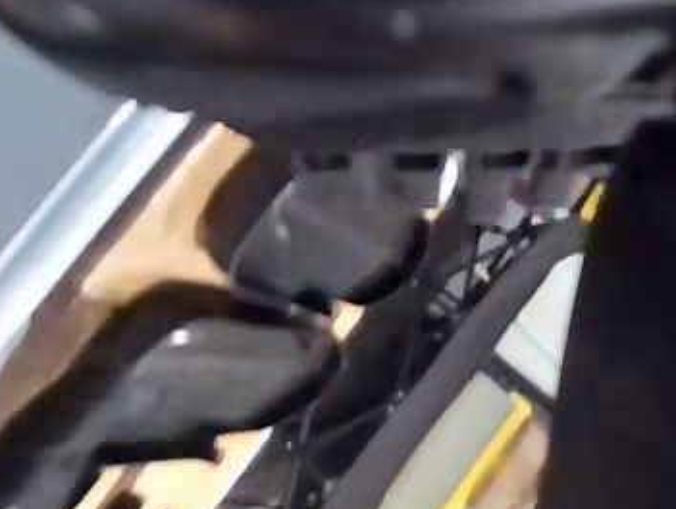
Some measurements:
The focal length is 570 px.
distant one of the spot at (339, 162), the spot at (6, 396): the spot at (6, 396)
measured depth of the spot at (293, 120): 6.7 centimetres
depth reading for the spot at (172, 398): 48.5 centimetres
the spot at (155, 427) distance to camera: 49.4 centimetres
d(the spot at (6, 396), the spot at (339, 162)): 42.5 centimetres
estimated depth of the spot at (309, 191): 46.8 centimetres
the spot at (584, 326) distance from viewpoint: 6.2 centimetres
